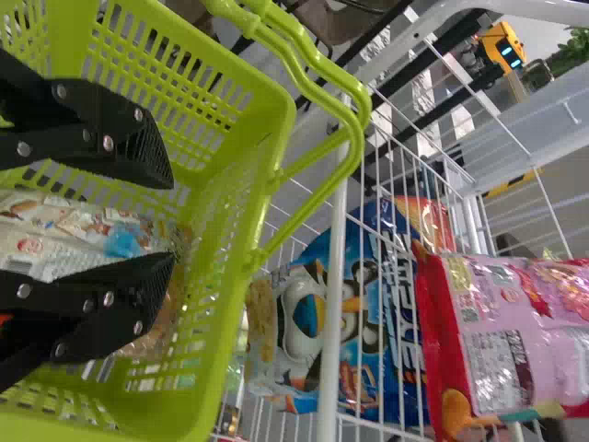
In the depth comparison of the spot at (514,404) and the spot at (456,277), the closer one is the spot at (514,404).
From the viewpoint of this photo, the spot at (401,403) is 367 millimetres away.
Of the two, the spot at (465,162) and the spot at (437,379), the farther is the spot at (465,162).
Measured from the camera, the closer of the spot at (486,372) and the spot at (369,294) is the spot at (486,372).
